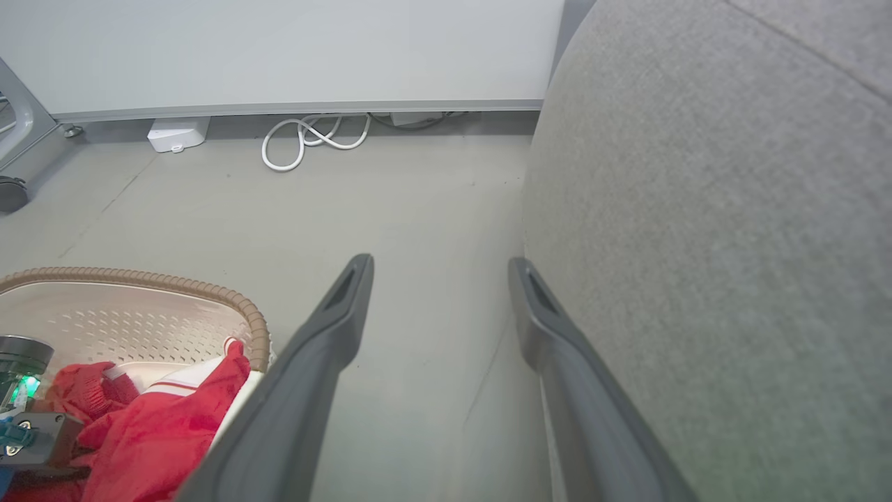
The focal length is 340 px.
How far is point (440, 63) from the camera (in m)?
0.529
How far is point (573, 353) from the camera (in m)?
0.070
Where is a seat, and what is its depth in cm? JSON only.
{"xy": [697, 243], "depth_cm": 10.1}
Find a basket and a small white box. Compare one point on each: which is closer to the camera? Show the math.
Basket: pixel (139, 279), depth ≈ 26.4 cm
Small white box: pixel (178, 132), depth ≈ 62.6 cm
Compare the depths: 26.4 < 62.6
Answer: basket
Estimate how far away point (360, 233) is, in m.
0.496
